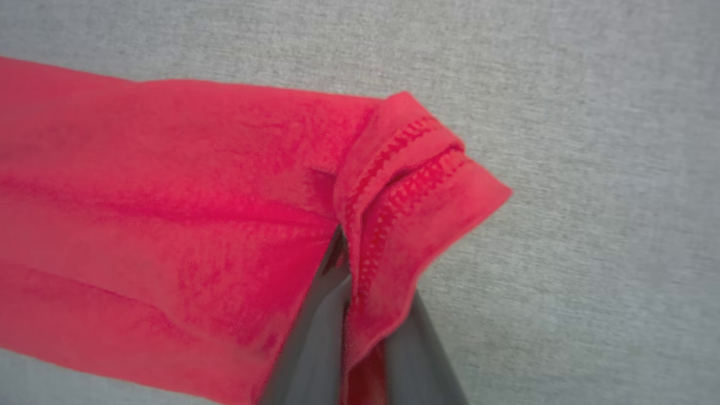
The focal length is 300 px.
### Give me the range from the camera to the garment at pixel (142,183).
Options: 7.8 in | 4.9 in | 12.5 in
4.9 in

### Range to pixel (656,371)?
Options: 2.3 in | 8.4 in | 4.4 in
4.4 in

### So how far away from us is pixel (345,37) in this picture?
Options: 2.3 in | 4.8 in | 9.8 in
4.8 in

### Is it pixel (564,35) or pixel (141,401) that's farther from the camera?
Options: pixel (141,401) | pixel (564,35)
pixel (141,401)

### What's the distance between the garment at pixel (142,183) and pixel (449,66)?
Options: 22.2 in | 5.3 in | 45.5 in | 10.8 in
5.3 in

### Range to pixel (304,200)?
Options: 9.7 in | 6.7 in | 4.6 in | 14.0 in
4.6 in

